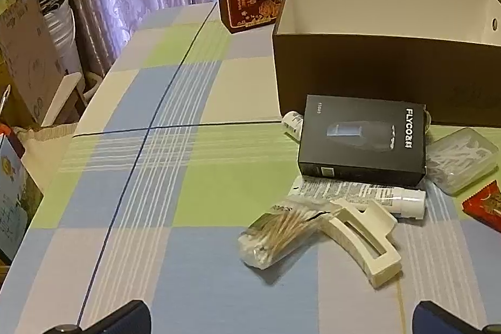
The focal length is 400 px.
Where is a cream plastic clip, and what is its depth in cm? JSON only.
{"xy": [361, 232], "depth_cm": 36.3}
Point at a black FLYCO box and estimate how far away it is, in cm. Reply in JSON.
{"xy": [364, 140], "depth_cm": 39.7}
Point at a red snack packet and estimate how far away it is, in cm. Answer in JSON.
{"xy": [489, 206], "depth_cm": 36.3}
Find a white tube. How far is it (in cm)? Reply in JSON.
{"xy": [399, 201], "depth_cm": 37.4}
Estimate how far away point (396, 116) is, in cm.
39.8
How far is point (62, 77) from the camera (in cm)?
137.3
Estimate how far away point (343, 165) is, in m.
0.40
